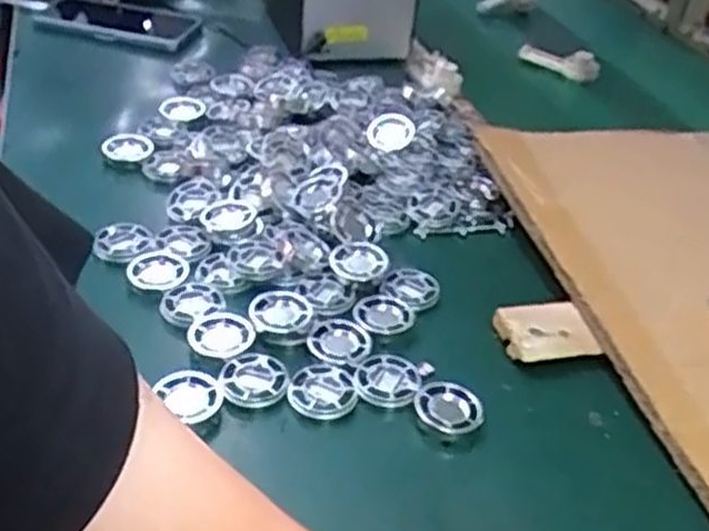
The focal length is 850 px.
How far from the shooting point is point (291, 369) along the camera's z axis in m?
0.506

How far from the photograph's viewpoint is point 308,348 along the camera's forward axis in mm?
524

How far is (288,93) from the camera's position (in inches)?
31.69

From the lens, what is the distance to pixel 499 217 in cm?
66.1

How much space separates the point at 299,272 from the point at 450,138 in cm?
24.6

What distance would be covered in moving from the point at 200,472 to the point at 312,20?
2.147ft

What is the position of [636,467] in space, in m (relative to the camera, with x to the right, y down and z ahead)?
(0.158, 0.113, 0.477)

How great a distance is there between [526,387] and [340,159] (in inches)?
9.97

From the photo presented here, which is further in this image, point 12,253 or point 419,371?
point 419,371

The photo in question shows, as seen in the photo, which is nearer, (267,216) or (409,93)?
(267,216)

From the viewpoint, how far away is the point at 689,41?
1117 mm

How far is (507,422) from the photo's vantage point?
1.654ft

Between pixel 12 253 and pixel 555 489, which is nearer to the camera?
pixel 12 253

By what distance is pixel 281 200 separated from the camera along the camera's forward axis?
642 mm

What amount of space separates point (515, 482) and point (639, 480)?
0.068 m

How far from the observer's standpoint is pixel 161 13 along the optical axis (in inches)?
37.36

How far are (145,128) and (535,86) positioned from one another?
0.473 meters

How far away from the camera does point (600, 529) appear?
1.480 feet

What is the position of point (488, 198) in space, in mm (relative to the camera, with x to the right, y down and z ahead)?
(105, -53, 670)

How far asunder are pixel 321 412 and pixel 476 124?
1.171 feet

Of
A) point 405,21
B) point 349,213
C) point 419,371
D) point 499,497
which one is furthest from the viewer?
point 405,21

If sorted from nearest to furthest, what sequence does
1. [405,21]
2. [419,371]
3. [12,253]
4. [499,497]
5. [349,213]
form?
1. [12,253]
2. [499,497]
3. [419,371]
4. [349,213]
5. [405,21]

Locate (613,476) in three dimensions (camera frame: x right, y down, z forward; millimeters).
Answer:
(145, 117, 475)
